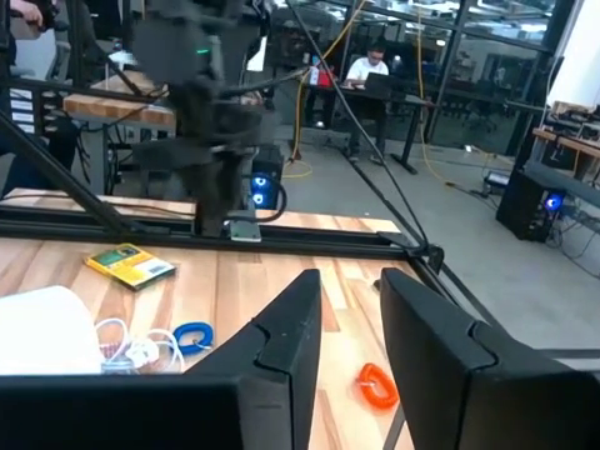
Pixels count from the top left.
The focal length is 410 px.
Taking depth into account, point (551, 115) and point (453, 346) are 417.1 cm apart.
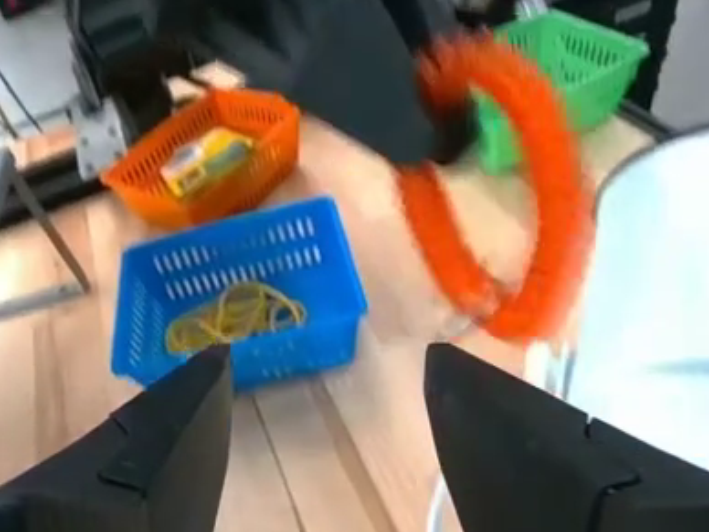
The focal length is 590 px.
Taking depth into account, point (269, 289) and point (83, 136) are 32.6 cm apart.
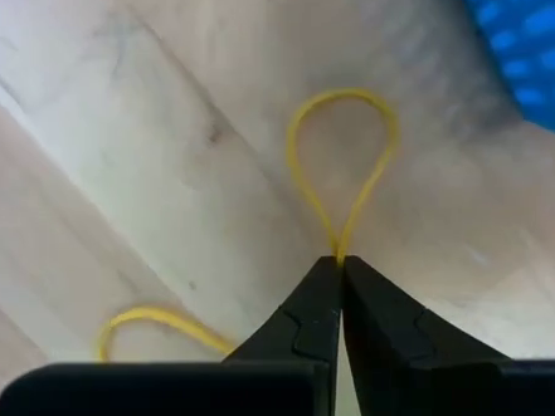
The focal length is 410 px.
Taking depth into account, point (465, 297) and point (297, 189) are 5.8 cm apart.
